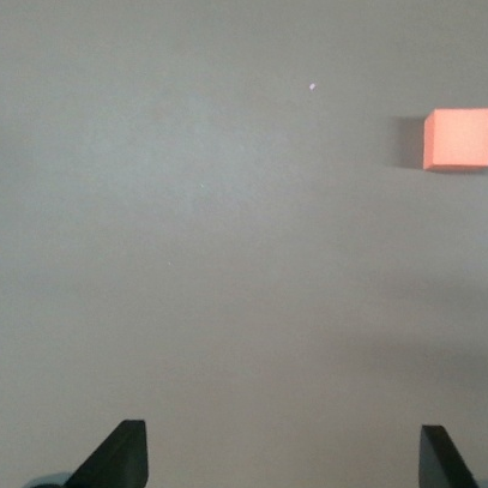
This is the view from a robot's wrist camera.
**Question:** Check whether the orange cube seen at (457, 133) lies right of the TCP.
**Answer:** Yep.

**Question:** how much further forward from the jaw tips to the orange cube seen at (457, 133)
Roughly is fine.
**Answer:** Still 36 cm.

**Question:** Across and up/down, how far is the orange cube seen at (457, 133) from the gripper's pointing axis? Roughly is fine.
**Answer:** It's 17 cm to the right and 18 cm up in the gripper's frame.

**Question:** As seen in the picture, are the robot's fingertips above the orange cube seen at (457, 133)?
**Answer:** Nope.

